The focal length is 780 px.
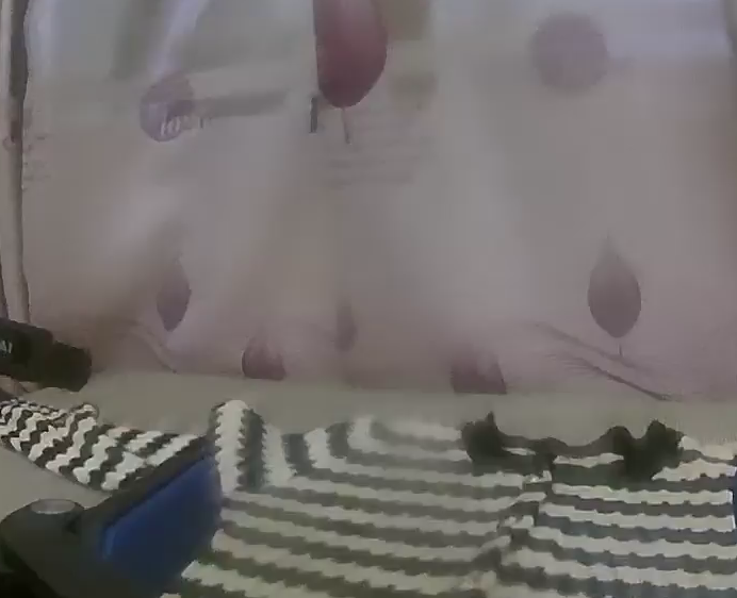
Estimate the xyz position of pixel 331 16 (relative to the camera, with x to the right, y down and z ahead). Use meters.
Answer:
(-0.038, -0.259, 0.704)

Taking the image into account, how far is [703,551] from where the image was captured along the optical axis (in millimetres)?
402

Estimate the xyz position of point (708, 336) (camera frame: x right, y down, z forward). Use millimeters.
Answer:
(310, 37, 685)

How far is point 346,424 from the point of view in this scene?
67.4cm

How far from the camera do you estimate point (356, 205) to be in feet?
2.50

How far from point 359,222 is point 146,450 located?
0.29 metres

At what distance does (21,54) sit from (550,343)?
2.307 feet

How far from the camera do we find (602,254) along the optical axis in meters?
0.72

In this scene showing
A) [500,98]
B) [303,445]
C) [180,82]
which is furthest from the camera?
[180,82]

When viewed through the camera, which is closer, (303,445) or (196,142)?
(303,445)

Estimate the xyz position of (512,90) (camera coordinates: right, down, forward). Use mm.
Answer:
(131, -193, 714)

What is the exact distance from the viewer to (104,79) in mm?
877

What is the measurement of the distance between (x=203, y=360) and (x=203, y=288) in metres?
0.09

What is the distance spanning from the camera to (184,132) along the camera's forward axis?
0.88m

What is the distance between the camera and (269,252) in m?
0.85

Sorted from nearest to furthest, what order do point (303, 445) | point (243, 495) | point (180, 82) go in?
point (243, 495)
point (303, 445)
point (180, 82)

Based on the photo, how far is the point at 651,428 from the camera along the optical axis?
589 mm

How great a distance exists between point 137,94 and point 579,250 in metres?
0.53

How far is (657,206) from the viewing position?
0.68 m

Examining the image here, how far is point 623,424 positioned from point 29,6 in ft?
2.65

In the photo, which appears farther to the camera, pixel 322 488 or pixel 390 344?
pixel 390 344

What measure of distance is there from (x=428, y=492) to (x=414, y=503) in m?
0.02

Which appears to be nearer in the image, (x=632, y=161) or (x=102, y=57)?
(x=632, y=161)
